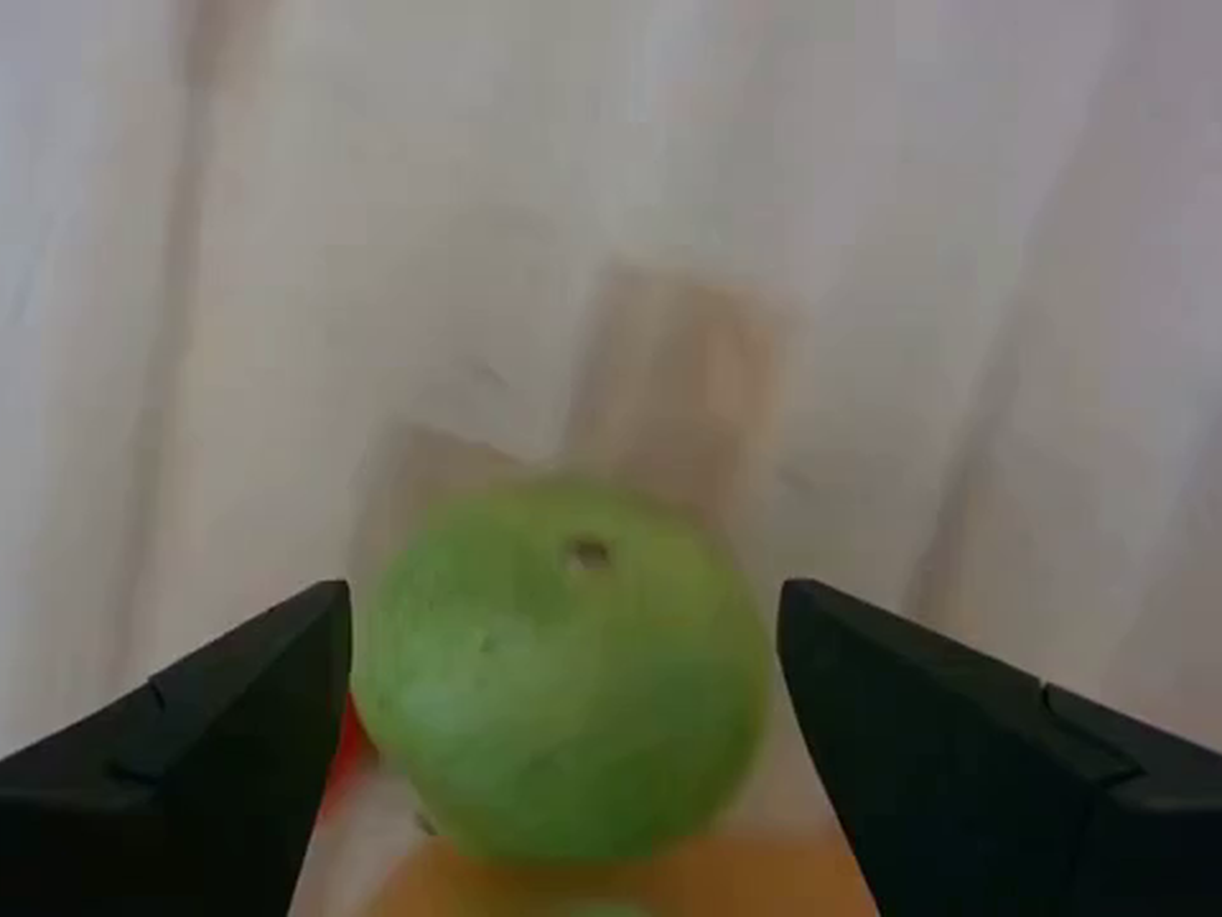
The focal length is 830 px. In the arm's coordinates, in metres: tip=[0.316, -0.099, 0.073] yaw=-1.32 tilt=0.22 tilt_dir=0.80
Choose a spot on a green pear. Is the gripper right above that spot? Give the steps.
Green pear: pixel (563, 668)
Going straight down, the gripper lands at: (577, 555)
Gap right in the image ~ -0.002 m
Gap up in the image ~ -0.016 m
Image right, in the arm's axes = (cos(yaw), sin(yaw)) = (cos(-1.32), sin(-1.32)) = (0.248, -0.969)
Image up, in the arm's axes = (-sin(yaw), cos(yaw)) = (0.969, 0.248)
Move = gap right * image right + gap up * image up = -0.002 * (0.248, -0.969) + (-0.016) * (0.969, 0.248) = (-0.016, -0.002) m
New position = tip + move = (0.316, -0.099) + (-0.016, -0.002) = (0.300, -0.101) m
Distance to move = sqrt((-0.016)**2 + (-0.002)**2) = 0.016 m
Lined up (within 0.02 m)? 0.016 < 0.02, so yes
